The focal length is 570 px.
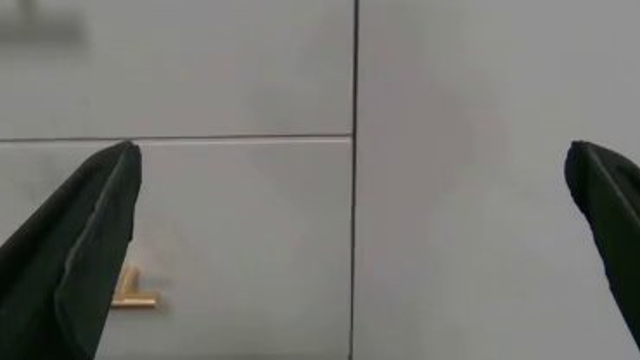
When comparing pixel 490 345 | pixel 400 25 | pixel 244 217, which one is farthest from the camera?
pixel 490 345

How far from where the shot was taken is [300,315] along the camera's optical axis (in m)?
0.433

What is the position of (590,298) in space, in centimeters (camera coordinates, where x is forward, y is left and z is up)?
(42.4, -20.3, -8.9)

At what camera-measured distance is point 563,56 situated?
276 mm

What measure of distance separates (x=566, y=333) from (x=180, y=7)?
1.278 feet

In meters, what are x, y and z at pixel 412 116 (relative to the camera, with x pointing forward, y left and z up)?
(0.300, -0.049, 0.034)

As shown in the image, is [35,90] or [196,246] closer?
[35,90]

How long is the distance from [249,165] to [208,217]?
0.173 ft

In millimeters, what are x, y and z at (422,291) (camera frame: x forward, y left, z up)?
(414, -75, -81)

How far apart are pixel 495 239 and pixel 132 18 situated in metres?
0.260

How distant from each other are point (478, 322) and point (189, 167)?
263mm

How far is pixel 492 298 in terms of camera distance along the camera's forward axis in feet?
1.386

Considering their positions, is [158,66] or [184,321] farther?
[184,321]

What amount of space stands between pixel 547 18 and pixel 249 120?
155mm

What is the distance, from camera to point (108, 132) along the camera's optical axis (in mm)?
304

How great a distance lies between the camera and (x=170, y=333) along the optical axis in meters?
0.449

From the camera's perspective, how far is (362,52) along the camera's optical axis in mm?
273

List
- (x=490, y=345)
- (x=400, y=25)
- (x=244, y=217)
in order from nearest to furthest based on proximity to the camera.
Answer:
1. (x=400, y=25)
2. (x=244, y=217)
3. (x=490, y=345)

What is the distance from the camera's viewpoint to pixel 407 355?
0.478 meters

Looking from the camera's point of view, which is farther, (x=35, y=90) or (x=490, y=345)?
(x=490, y=345)

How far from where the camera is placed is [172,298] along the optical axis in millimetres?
414

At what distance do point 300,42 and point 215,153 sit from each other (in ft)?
0.280

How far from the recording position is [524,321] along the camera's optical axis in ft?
1.462
